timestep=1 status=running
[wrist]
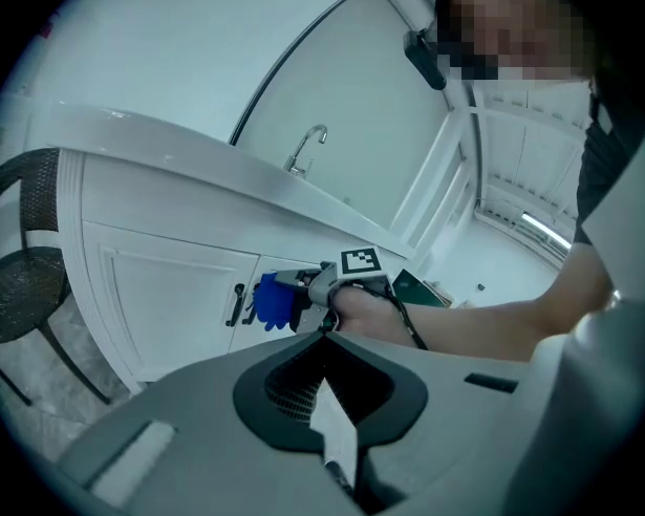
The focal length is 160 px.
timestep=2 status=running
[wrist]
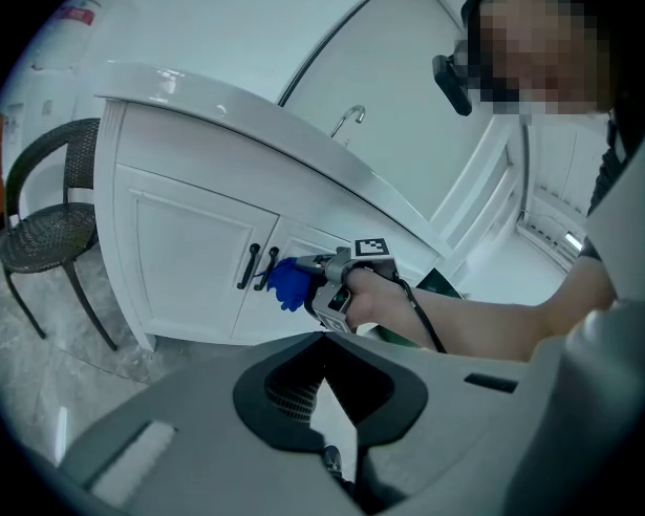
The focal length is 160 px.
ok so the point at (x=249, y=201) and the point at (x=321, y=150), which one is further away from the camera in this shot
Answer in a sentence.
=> My answer is the point at (x=249, y=201).
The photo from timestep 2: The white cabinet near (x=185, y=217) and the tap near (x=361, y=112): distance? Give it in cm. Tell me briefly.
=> Around 61.2 centimetres.
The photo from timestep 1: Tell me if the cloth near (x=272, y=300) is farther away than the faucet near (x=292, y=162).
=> No
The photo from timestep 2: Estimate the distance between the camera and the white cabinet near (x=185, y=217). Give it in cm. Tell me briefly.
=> 21.0 centimetres, roughly.
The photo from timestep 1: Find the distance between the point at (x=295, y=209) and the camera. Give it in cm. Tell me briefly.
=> Looks like 23.8 centimetres.
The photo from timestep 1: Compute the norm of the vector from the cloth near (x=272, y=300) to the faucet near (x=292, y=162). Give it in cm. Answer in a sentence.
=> I get 59.6 centimetres.
